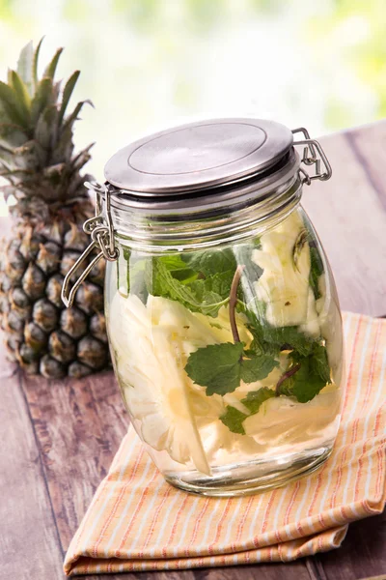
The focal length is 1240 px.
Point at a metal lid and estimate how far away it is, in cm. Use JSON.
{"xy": [199, 156], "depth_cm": 59.0}
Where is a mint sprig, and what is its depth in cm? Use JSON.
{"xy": [227, 367], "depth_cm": 59.5}
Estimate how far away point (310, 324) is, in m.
0.614
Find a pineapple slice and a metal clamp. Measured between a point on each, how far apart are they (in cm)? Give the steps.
Pineapple slice: at (154, 382), depth ~ 62.0 cm
Metal clamp: at (98, 241), depth ~ 62.0 cm
Offset across the image ~ 7.6 cm
Depth offset = 62.0 - 62.0 = 0.0 cm
Distance = sqrt(offset across the image**2 + depth offset**2) = sqrt(7.6**2 + 0.0**2) = 7.6 cm
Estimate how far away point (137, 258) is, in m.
0.618
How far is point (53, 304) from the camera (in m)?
0.802
